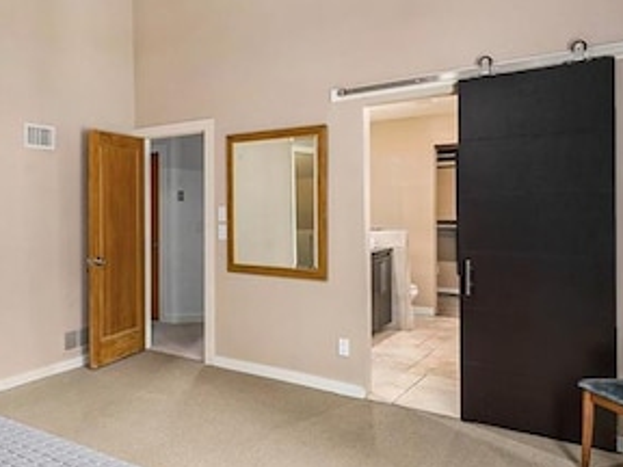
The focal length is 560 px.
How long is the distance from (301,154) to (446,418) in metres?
2.12

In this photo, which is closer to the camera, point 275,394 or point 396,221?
point 275,394

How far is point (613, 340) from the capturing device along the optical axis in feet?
12.1

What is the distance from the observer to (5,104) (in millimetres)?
3816

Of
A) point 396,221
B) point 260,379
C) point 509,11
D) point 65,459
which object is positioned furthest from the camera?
point 396,221

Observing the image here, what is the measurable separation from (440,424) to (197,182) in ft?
14.3

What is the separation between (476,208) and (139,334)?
3103 millimetres

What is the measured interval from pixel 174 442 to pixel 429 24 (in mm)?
3160

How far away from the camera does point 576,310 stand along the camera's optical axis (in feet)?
12.2

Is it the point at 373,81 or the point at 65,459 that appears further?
the point at 373,81

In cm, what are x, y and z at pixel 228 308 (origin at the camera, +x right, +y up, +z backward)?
(-76, -64, -483)

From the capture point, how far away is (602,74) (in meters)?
3.58

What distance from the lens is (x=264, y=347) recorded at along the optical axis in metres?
4.67

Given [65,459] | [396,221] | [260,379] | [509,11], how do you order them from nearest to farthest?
1. [65,459]
2. [509,11]
3. [260,379]
4. [396,221]

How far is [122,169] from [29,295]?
1415 millimetres

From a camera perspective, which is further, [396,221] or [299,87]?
[396,221]

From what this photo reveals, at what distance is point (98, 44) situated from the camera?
184 inches

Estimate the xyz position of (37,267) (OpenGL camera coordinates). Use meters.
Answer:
(-2.22, -0.28, -4.13)

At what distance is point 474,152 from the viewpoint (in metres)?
3.88

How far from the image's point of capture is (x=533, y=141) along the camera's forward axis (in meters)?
3.72

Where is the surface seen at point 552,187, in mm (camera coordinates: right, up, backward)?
(1313, 282, -3708)

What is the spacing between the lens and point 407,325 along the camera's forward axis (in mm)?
6706

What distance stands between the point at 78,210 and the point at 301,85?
2.14 metres
